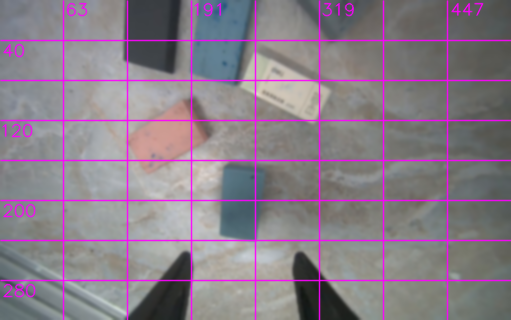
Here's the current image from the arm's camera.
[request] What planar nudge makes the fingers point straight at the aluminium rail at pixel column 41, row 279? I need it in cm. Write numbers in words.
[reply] Left by nineteen centimetres; down by eight centimetres.
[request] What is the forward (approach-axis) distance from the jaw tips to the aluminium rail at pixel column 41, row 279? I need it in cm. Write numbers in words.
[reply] Four centimetres.
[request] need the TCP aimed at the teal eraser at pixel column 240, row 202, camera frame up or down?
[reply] Up.
